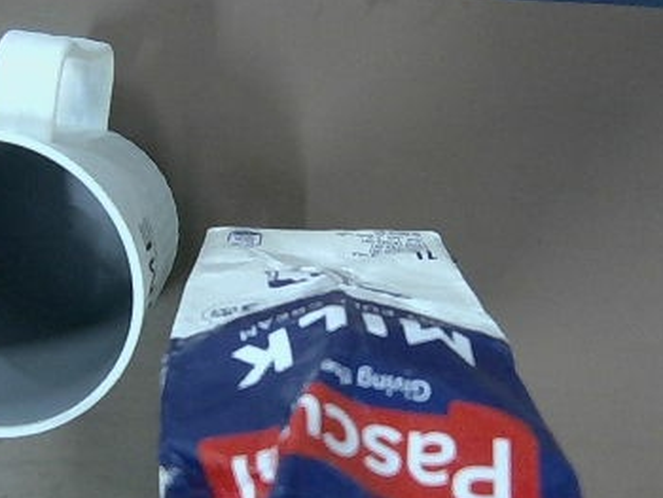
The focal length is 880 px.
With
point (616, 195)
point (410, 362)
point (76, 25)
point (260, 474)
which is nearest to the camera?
point (260, 474)

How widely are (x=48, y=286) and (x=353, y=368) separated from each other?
0.690 feet

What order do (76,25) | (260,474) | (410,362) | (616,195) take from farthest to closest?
1. (616,195)
2. (76,25)
3. (410,362)
4. (260,474)

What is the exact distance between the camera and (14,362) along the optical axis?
27.6cm

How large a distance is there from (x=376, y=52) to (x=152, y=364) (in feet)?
0.47

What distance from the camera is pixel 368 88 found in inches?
12.27

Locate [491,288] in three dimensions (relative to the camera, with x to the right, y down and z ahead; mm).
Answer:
(60, 15, 329)

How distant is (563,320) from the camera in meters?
0.33

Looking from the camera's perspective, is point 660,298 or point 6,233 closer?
point 6,233

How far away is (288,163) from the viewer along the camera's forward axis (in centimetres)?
31.6

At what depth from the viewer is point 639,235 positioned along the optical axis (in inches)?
12.90

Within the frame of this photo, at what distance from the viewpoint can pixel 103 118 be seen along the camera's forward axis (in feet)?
0.96

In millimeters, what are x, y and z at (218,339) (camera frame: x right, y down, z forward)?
(-21, 17, 164)

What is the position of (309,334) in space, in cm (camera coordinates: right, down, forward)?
(-0.4, 1.5, 15.7)

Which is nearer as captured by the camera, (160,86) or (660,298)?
(160,86)

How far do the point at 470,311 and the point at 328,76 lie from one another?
15.2 cm

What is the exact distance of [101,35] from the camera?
0.996ft

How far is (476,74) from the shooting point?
312mm

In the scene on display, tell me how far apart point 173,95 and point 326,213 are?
6.9 cm

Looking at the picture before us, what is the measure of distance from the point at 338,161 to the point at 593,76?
9.5 centimetres

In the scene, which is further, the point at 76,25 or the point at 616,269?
the point at 616,269

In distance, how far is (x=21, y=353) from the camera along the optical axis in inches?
11.23
